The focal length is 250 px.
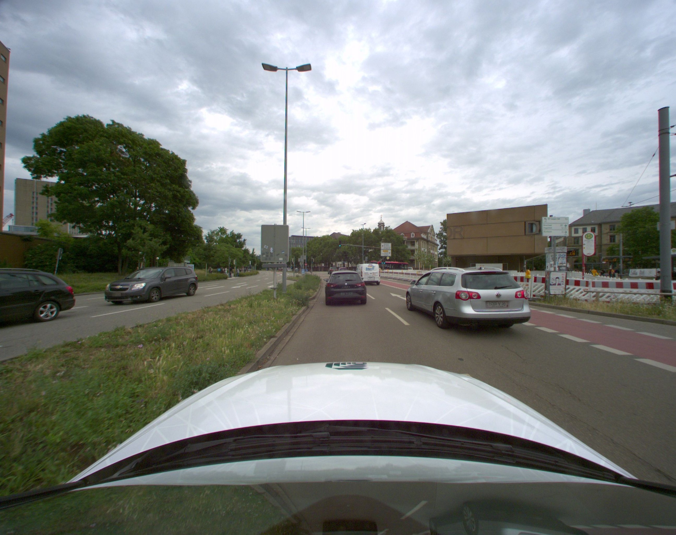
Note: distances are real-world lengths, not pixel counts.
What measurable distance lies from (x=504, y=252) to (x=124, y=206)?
42.2 metres

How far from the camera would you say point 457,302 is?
5.36m

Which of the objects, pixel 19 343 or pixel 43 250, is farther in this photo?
pixel 43 250

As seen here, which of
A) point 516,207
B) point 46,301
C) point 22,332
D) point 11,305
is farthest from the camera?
point 516,207

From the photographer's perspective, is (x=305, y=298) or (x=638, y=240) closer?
(x=305, y=298)

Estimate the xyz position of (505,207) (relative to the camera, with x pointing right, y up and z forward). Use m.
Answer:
(16.64, 5.88, 25.86)

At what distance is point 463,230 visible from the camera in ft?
91.5

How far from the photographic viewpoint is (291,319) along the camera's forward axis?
6800 mm

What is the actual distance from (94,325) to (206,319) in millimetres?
2829

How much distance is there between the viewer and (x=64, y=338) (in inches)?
206

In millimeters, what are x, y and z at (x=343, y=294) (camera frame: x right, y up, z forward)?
(17, -1073, 9643)

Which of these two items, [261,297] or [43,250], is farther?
[43,250]

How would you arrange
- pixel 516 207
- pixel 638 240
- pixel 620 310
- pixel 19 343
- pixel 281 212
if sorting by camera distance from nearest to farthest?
pixel 19 343, pixel 620 310, pixel 281 212, pixel 516 207, pixel 638 240

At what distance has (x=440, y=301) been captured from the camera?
20.3ft

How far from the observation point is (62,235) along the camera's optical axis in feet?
171

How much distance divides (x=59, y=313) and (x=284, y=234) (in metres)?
7.42

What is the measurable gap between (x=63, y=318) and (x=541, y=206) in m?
33.0

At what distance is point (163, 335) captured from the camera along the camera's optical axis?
4.88 m

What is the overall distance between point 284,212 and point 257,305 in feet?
20.7

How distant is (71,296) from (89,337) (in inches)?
191

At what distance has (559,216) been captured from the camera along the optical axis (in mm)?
9985

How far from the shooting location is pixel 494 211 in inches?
1039

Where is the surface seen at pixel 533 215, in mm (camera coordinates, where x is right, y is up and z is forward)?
(18664, 4875, 24677)
